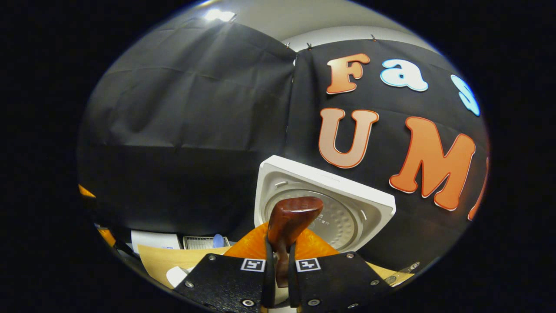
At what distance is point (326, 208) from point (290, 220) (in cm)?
12.7

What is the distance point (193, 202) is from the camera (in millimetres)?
748

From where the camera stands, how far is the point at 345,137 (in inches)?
21.28

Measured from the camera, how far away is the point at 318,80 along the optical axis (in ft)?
2.086

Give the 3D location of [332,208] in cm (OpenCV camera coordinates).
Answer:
(7.5, 7.8, 17.7)

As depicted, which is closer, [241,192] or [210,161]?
[210,161]

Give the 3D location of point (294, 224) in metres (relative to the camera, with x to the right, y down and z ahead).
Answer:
(0.010, 0.048, 0.080)

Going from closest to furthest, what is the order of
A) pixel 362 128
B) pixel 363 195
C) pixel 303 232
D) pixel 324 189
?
pixel 303 232 < pixel 363 195 < pixel 324 189 < pixel 362 128

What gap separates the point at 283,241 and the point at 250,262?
34 millimetres

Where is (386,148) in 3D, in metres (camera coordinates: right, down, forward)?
(0.398, -0.045, 0.402)

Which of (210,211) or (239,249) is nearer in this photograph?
(239,249)

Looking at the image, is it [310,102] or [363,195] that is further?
[310,102]

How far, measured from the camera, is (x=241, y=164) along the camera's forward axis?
35.44 inches

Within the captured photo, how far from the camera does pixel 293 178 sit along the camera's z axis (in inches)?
7.72

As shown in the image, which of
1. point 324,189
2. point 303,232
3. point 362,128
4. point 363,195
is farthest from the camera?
point 362,128

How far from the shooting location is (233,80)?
0.694 m

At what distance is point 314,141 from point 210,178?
66.6 cm

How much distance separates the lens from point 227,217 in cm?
98.4

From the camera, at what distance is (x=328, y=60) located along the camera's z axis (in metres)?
0.559

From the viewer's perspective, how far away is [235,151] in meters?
0.843

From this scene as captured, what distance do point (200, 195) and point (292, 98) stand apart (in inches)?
35.76

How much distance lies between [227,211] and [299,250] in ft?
3.436

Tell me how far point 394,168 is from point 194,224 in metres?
1.229
